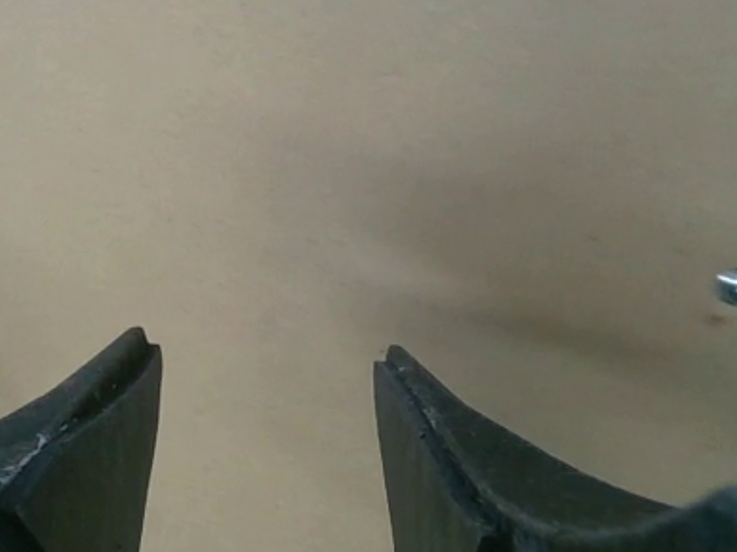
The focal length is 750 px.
Question: Tell me which of pixel [492, 518] and pixel [397, 301] is more distant from the lens.
Answer: Pixel [397, 301].

Question: Distance of pixel [117, 492] from the lens?
Answer: 0.114 metres.

Question: Which sits in front relative to the camera, pixel [239, 334] or pixel [421, 141]?
Answer: Pixel [421, 141].

Question: What's the depth to pixel [298, 126]?
Answer: 0.190 metres.

Question: Estimate the distance from the camera to pixel [492, 233].
Answer: 0.175 metres.

